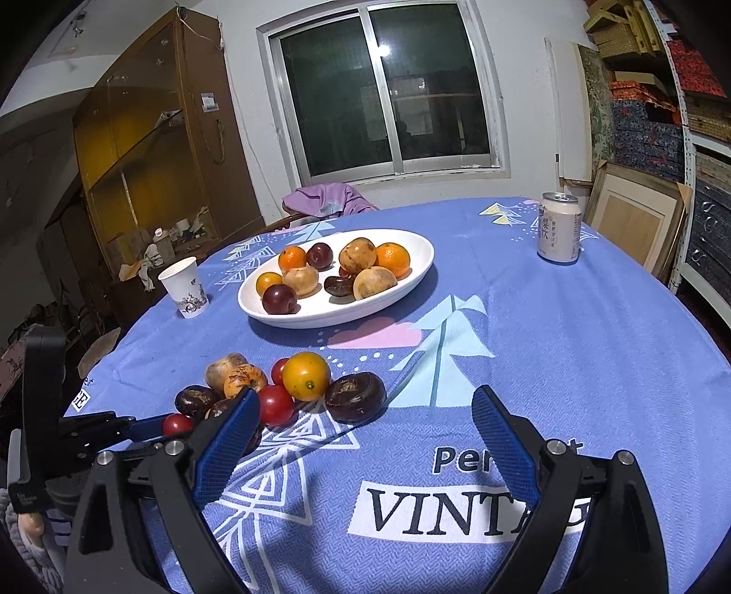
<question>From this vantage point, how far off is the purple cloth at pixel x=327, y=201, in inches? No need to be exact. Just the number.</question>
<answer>45</answer>
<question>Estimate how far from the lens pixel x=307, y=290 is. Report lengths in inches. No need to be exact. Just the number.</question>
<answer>14</answer>
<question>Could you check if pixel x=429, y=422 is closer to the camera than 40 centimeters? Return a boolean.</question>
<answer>true</answer>
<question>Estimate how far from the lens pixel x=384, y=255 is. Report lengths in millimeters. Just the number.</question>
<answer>326</answer>
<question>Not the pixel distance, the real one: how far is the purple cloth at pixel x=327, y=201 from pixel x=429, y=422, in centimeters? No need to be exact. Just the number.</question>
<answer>114</answer>
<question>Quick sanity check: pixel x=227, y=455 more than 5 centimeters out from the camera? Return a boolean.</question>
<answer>true</answer>
